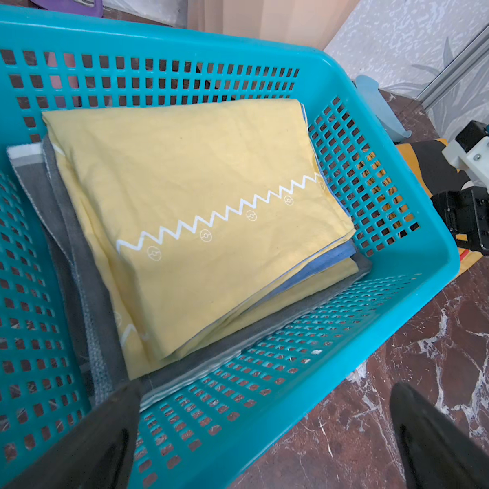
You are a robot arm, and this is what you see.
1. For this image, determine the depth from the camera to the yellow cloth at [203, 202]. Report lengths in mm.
232 mm
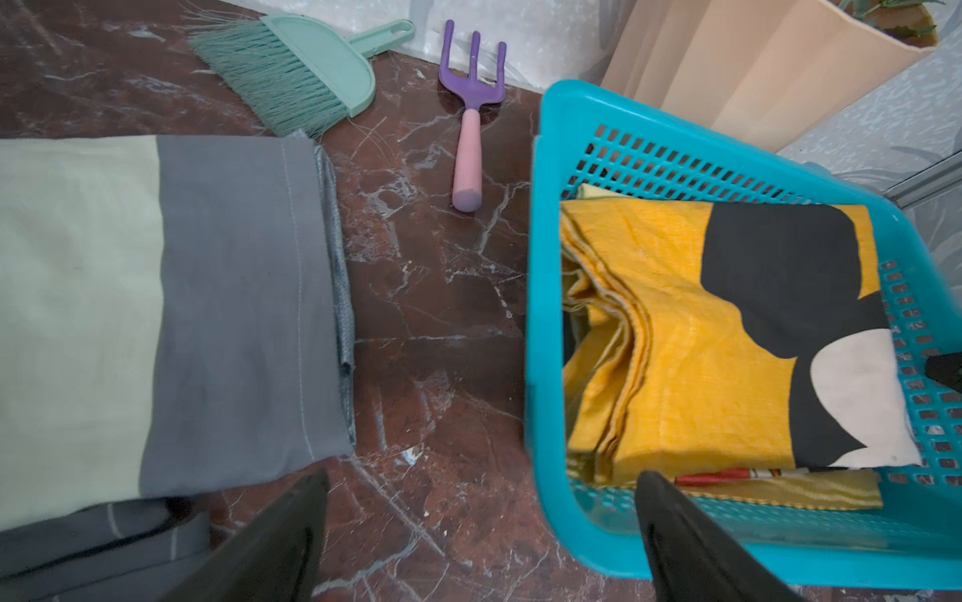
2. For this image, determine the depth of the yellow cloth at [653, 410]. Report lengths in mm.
210 mm
